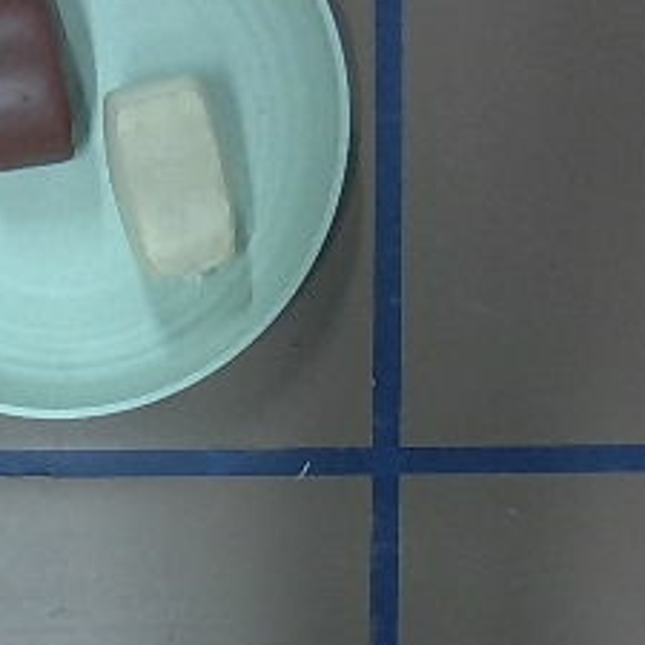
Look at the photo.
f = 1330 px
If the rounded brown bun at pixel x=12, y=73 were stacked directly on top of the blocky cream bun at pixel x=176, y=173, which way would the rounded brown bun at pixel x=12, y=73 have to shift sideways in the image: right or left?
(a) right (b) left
a
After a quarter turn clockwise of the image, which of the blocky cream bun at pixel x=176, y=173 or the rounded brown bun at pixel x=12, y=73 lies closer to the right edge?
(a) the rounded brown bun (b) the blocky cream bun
a
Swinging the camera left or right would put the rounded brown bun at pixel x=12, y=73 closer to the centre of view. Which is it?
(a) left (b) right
a
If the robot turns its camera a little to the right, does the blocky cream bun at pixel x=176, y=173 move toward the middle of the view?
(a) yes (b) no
b
